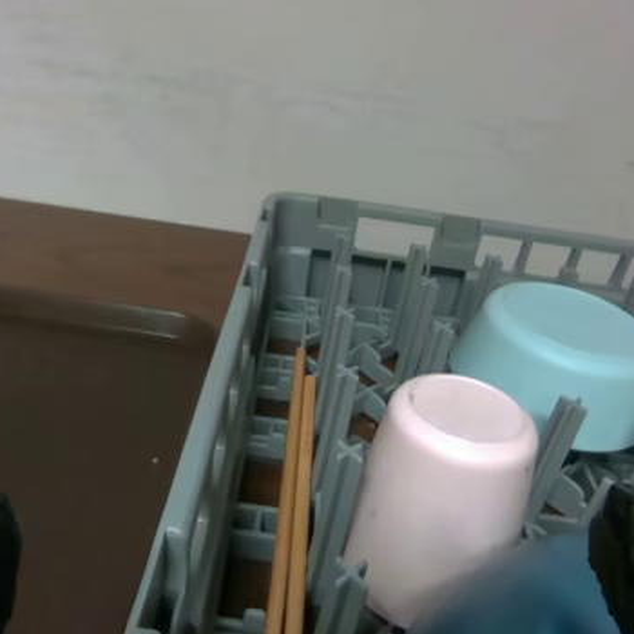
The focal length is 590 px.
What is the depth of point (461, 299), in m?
0.47
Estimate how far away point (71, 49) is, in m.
0.55
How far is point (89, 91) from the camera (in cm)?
56.7
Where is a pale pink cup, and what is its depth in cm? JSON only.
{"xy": [455, 442], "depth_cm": 20.7}
